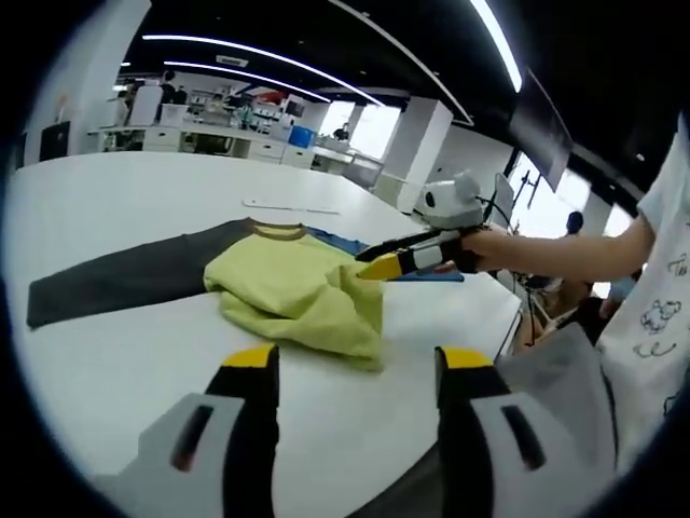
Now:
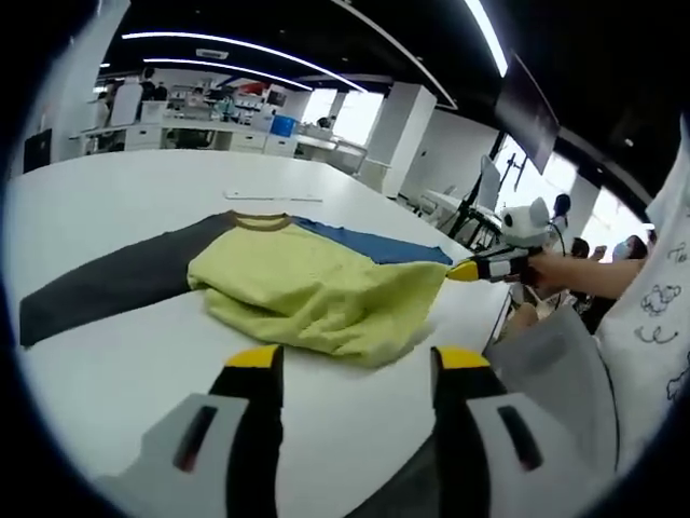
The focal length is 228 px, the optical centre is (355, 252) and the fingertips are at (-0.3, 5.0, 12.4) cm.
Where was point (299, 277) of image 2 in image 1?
[312, 287]
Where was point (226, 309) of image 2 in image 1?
[241, 312]
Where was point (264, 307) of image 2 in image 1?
[278, 314]
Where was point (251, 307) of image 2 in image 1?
[266, 313]
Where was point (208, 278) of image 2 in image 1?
[224, 282]
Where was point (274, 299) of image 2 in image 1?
[288, 307]
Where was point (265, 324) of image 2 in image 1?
[278, 329]
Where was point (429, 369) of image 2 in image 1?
[434, 369]
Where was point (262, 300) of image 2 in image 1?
[276, 308]
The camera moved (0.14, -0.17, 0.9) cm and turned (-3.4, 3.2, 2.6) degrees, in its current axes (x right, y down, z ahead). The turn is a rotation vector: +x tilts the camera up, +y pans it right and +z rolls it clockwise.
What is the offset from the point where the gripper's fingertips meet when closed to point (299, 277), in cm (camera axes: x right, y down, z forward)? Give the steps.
In image 1: (312, 287)
Lens distortion: small
Corrected for the turn = (312, 287) rotated by (3.4, -3.2, -2.6) degrees = (300, 276)
Shift in x = 300 - 299 = 1 px, too small to triangulate
Depth ≈ 31.7 cm
Right of the camera ≈ -8.0 cm
Down from the camera ≈ 3.6 cm
From the fingertips = (right, down, depth) - fingertips = (-8.0, 3.6, 31.7) - (-0.3, 5.0, 12.4) = (-7.7, -1.4, 19.3) cm
Between the fingers? no
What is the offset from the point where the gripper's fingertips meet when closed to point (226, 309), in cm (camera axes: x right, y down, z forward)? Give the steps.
In image 1: (241, 312)
Lens distortion: too large to triangulate
Depth ≈ 21.6 cm
Right of the camera ≈ -14.1 cm
Down from the camera ≈ 6.2 cm
From the fingertips = (right, down, depth) - fingertips = (-14.1, 6.2, 21.6) - (-0.3, 5.0, 12.4) = (-13.8, 1.2, 9.2) cm
Between the fingers? no
